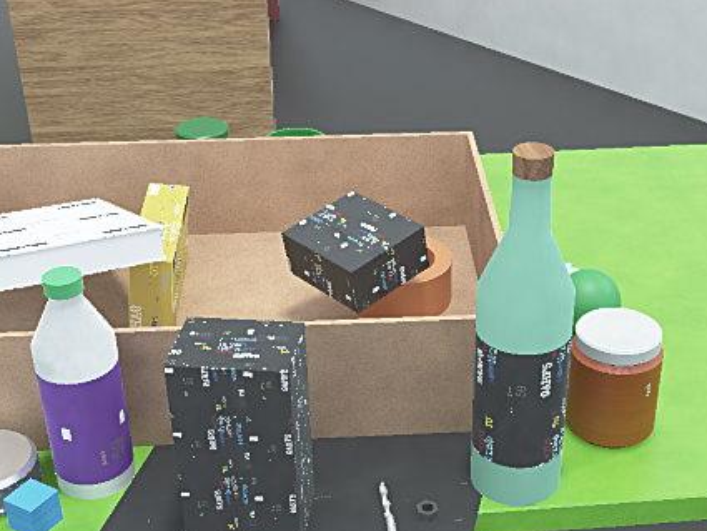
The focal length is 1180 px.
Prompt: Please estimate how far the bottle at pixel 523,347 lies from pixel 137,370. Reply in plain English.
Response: The distance of the bottle at pixel 523,347 from pixel 137,370 is about 0.336 m.

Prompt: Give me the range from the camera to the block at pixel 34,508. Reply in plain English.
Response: The estimated depth of the block at pixel 34,508 from the camera is 0.933 m.

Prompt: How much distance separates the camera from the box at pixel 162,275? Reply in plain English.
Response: The box at pixel 162,275 sits 1.147 m from the camera.

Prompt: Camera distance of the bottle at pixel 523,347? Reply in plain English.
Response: The distance between the lens and the bottle at pixel 523,347 is 0.882 m.

